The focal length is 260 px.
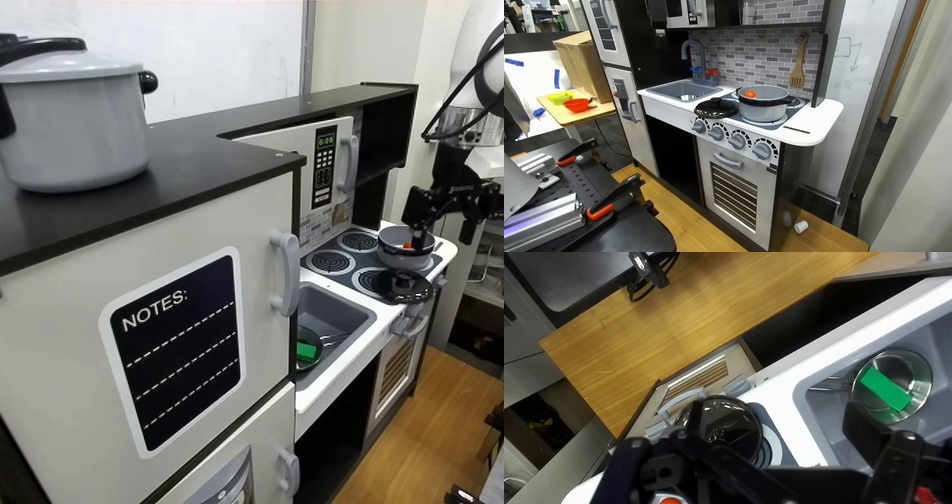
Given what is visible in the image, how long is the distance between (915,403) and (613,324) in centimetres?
79.0

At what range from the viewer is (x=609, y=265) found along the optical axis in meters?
0.380

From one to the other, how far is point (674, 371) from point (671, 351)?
2.64 inches

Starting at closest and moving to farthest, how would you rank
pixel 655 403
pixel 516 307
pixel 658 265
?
1. pixel 658 265
2. pixel 655 403
3. pixel 516 307

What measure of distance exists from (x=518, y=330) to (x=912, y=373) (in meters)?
1.212

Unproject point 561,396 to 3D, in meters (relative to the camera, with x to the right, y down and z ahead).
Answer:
(-0.697, 0.070, 1.072)

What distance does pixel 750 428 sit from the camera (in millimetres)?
339

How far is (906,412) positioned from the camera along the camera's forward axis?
15.99 inches

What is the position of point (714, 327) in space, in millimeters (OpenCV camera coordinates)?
(-45, -164, 817)

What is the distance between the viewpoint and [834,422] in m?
0.432

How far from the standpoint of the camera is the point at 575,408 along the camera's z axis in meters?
1.095

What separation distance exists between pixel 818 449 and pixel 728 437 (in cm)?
13.2

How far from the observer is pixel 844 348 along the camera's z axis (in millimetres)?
319

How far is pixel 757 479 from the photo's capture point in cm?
8.1

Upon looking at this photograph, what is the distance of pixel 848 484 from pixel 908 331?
0.302 metres

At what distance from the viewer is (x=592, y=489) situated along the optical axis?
1.207 ft

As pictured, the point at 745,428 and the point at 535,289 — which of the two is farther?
the point at 535,289

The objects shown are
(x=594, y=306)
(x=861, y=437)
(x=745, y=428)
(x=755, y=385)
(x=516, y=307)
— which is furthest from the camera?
(x=516, y=307)

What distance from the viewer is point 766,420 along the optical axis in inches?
13.69

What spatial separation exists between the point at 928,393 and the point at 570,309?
22.57 inches

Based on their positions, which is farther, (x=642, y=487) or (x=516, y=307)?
(x=516, y=307)

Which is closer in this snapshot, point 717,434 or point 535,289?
point 717,434

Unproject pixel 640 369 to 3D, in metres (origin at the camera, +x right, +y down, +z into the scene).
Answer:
(-0.291, -0.033, 0.850)
